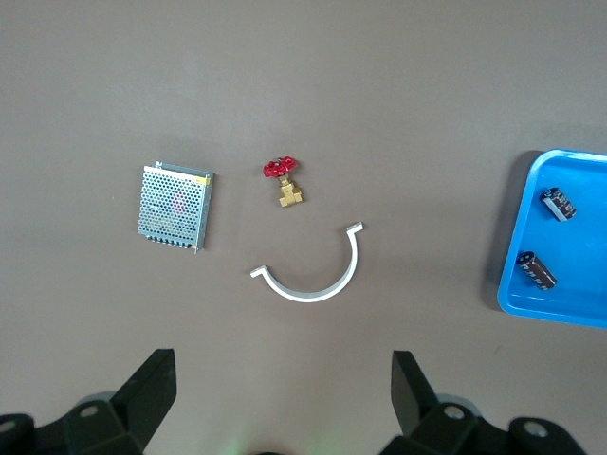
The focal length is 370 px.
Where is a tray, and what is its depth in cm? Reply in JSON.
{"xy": [572, 245], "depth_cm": 58.4}
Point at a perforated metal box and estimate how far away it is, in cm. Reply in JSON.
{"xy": [175, 191], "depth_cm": 57.3}
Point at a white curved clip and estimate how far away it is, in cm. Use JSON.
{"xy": [308, 298], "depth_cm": 61.0}
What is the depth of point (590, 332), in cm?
61.6
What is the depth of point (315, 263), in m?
0.617
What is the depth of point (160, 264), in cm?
63.3
